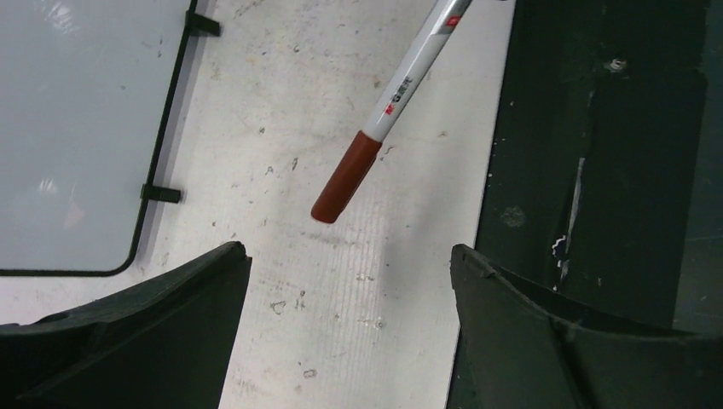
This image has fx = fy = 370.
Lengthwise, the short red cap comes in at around 40 millimetres.
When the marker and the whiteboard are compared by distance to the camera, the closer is the marker.
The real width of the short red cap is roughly 11 millimetres.
